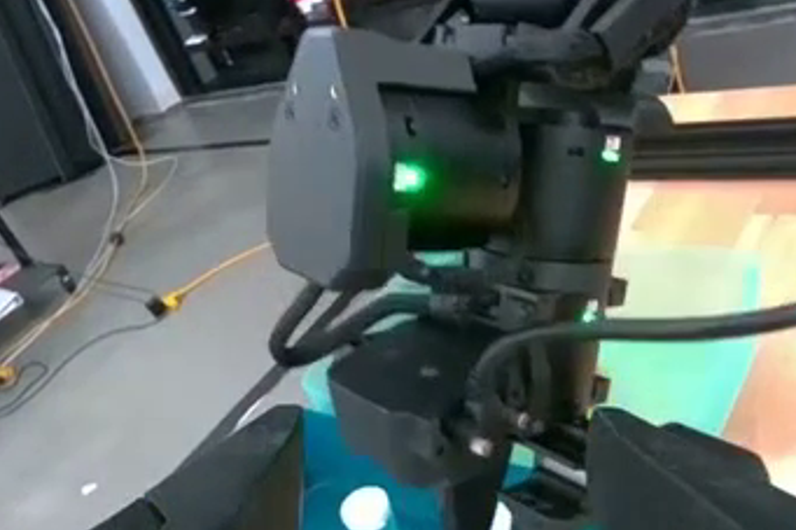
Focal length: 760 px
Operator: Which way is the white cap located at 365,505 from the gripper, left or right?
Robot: Left, I think.
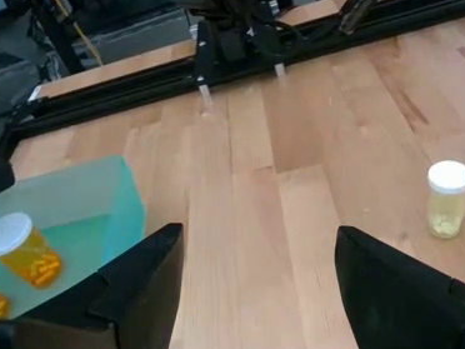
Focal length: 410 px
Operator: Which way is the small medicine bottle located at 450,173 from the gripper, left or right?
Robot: Right, I think.
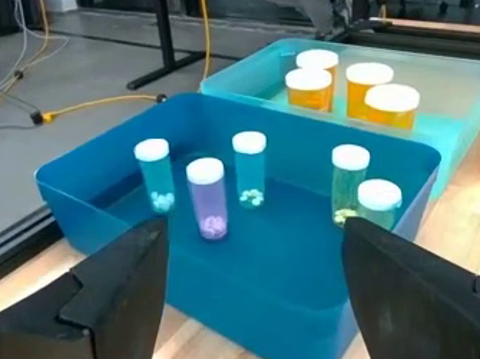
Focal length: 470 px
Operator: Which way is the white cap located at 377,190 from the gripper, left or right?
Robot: Right, I think.
